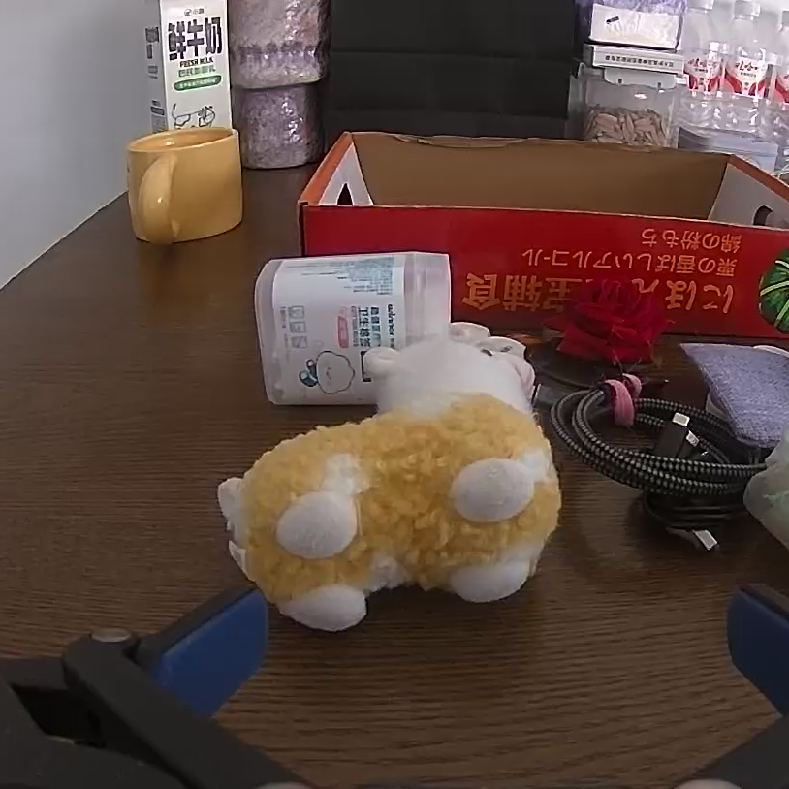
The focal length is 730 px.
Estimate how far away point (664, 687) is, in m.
0.20
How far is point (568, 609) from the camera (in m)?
0.23
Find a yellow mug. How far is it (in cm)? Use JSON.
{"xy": [184, 185], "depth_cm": 49.2}
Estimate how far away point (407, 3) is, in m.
0.66
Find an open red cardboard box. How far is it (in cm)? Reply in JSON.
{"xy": [582, 270], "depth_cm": 38.2}
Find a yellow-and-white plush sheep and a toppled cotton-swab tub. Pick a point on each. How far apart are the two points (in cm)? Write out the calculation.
Yellow-and-white plush sheep: at (397, 503), depth ≈ 20.3 cm
Toppled cotton-swab tub: at (349, 329), depth ≈ 29.7 cm
Offset in the image plane ≈ 6.9 cm
Depth offset = 29.7 - 20.3 = 9.4 cm
Total distance = √(offset in the image plane² + depth offset²) = √(6.9² + 9.4²) = 11.7 cm
